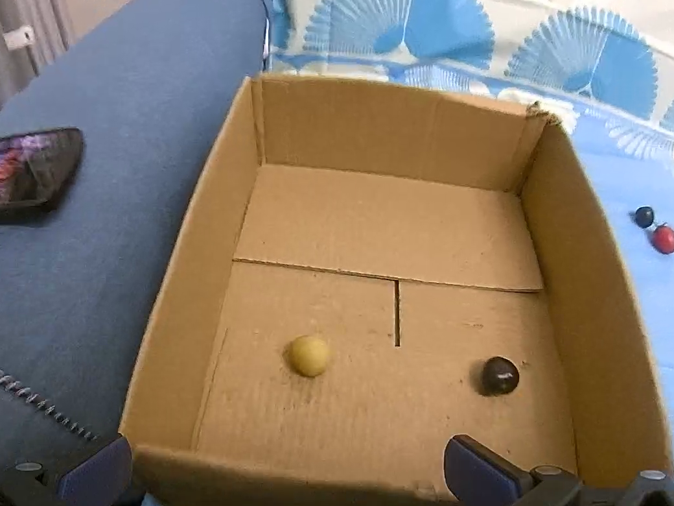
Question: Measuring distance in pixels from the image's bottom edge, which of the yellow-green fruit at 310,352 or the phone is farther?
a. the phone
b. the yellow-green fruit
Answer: a. the phone

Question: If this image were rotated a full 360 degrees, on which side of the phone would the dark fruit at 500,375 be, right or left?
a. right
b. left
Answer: a. right

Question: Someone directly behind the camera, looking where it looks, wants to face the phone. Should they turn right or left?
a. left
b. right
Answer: a. left

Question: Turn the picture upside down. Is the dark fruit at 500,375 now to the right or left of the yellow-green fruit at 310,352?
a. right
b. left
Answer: b. left

